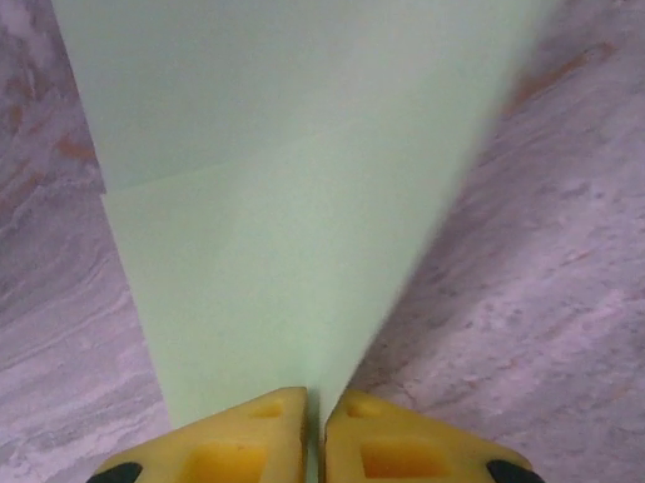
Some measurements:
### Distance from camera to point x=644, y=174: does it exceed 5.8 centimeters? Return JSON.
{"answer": true}

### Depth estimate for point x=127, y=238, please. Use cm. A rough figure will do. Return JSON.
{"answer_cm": 9}

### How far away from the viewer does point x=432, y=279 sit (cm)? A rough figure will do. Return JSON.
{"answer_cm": 9}

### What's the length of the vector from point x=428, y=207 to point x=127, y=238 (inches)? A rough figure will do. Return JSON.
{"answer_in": 2}

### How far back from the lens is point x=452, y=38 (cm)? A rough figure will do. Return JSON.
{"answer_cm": 9}

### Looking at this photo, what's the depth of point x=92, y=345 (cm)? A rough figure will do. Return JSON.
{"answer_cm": 10}

